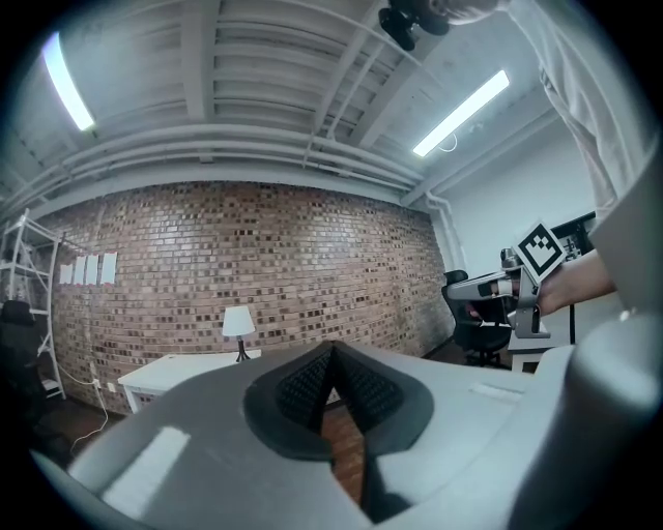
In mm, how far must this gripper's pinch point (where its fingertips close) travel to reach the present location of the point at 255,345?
1323

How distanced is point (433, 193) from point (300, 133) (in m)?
2.141

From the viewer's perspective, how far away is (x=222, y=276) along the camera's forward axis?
1149 millimetres

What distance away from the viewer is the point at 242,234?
51.27 inches

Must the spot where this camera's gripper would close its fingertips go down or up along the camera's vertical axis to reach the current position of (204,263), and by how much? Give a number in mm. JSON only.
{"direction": "up", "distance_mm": 61}

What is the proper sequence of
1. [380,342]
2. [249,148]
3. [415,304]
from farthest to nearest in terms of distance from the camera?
[415,304] > [380,342] > [249,148]

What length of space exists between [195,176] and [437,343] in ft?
12.553

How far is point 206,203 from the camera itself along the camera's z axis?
121.8cm

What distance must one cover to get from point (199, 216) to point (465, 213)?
358.0 centimetres

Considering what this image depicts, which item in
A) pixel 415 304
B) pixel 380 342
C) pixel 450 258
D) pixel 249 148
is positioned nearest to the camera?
pixel 249 148

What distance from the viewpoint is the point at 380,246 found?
6.314 feet

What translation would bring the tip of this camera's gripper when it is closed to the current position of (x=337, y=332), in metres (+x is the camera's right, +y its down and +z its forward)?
(0.074, 0.602, 1.311)

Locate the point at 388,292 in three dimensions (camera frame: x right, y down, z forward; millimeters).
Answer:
(727, 339, 1798)

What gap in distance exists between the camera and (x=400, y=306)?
1818 mm

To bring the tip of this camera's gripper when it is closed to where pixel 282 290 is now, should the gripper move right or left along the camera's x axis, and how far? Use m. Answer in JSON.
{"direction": "left", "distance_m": 0.412}

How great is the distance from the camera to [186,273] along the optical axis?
1.029 m

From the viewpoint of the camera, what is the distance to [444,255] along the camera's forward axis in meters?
2.517

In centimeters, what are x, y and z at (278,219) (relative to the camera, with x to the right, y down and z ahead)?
(-49.7, -43.9, 147.1)

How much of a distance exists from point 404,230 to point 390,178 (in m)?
0.841

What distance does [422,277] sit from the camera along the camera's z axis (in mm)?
2138

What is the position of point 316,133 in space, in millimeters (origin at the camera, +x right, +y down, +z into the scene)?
(-119, -1296, 1269)

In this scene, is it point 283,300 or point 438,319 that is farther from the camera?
point 438,319

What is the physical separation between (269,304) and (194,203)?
4.001 feet

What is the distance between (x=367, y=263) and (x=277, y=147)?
5.062 ft

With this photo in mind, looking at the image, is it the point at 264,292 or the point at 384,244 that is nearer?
the point at 264,292

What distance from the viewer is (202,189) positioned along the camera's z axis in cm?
122.3

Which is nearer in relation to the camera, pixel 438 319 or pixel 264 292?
pixel 264 292
